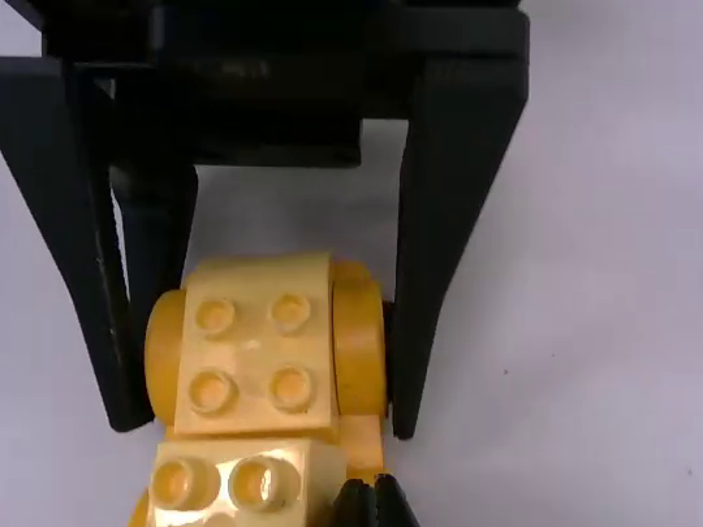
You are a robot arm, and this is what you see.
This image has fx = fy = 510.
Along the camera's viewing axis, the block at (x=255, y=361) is 10.4 cm out.
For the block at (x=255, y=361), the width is 3.1 cm.
